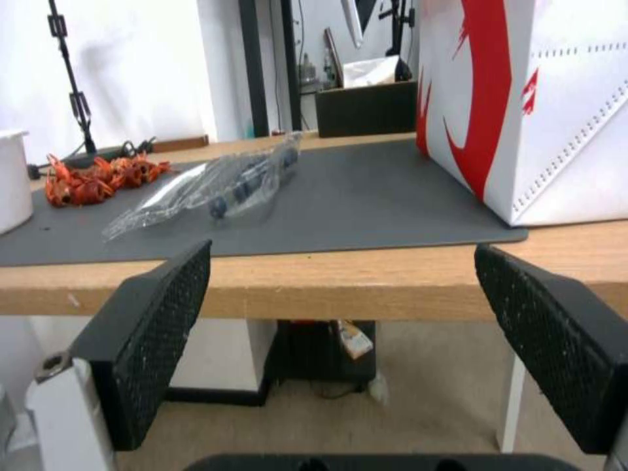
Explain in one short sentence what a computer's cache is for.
A cache keeps frequently used data close at hand so it can be accessed faster.

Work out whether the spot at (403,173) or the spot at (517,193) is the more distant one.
spot at (403,173)

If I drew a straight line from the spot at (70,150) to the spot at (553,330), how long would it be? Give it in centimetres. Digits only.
127.1

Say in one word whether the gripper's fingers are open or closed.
Open

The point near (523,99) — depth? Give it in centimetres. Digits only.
22.3

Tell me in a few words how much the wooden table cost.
Can't tell from the photo.

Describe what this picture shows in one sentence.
Two black gripper fingers face a wooden table with a dark grey mat holding a pile of red crayfish-like objects, a clear plastic bag with something dark blue inside, and a large white and red box or bag, with part of a white container at the left edge.

